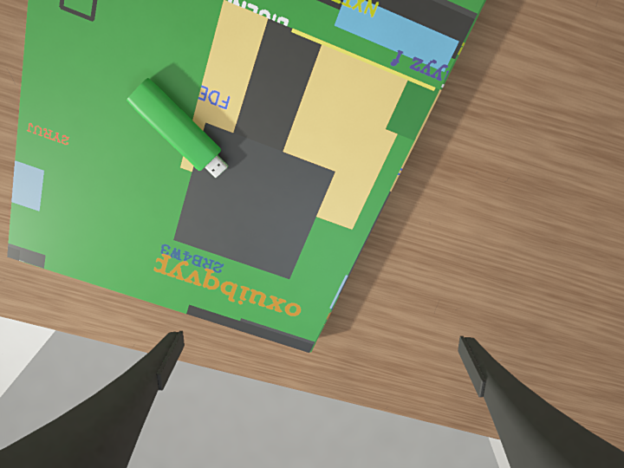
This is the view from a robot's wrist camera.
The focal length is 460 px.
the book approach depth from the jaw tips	3.8 inches
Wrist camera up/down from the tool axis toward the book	Up
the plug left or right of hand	Left
